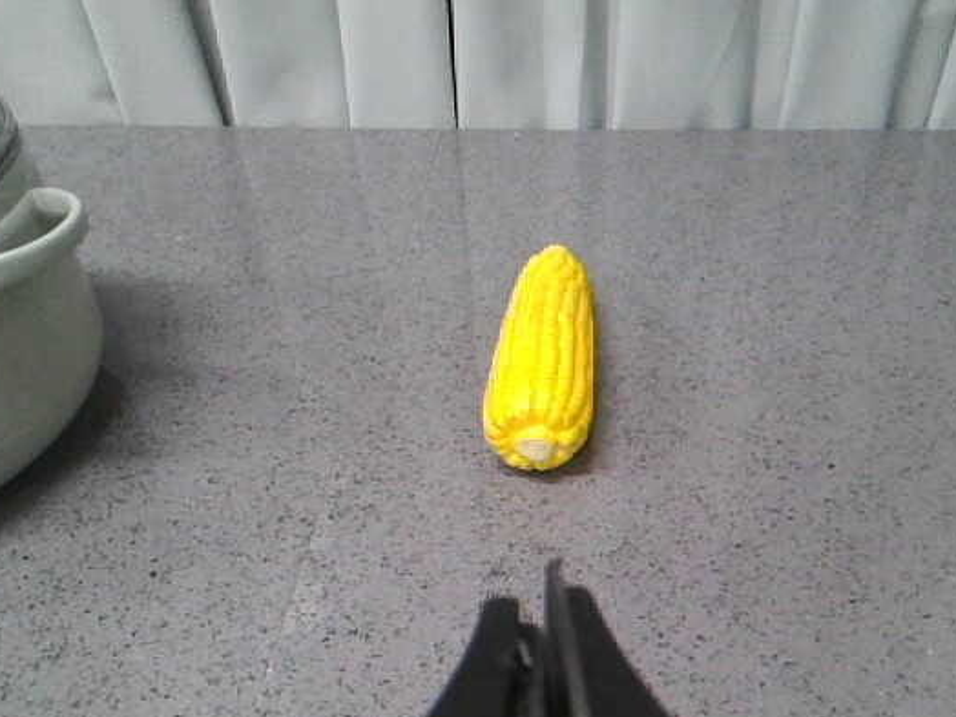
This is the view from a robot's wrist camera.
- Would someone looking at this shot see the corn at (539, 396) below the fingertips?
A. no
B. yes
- A. no
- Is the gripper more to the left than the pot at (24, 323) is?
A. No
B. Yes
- A. No
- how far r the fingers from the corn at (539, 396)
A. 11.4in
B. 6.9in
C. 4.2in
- A. 11.4in
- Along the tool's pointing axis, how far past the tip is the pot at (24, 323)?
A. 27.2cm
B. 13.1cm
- A. 27.2cm
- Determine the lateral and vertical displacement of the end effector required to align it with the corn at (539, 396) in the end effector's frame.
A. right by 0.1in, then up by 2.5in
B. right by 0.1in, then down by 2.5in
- B. right by 0.1in, then down by 2.5in
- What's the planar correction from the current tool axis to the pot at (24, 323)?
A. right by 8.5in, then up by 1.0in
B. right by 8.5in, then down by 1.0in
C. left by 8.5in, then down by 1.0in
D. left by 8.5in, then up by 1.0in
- C. left by 8.5in, then down by 1.0in
